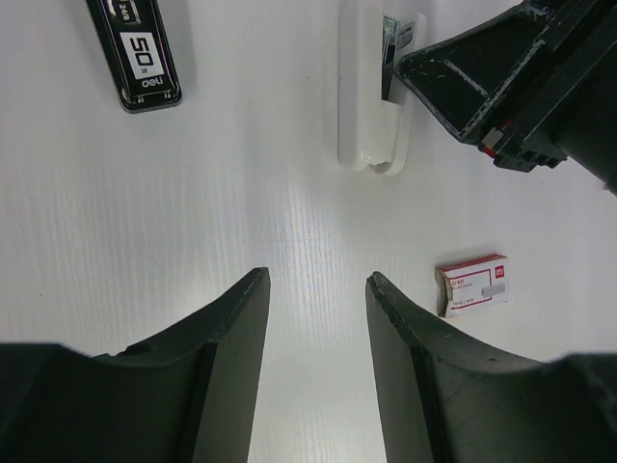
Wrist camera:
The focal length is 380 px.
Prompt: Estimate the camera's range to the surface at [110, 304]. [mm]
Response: 212

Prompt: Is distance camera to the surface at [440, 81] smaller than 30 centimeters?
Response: Yes.

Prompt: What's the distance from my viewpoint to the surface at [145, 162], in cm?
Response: 21.0

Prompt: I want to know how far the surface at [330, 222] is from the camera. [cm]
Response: 25.8

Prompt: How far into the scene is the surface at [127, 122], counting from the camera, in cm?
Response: 20.4

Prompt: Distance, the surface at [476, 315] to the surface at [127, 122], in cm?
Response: 30.0

